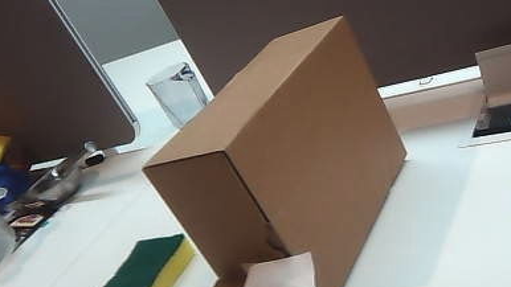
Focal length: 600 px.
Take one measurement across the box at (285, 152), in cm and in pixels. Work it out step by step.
Real span: about 19.1 cm
Edges: (222, 87), (368, 236)
Apparent span = sqrt((368 - 222)^2 + (236 - 87)^2) = 209 px
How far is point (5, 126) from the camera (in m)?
1.169
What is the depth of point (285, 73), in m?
0.507
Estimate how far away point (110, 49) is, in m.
3.114
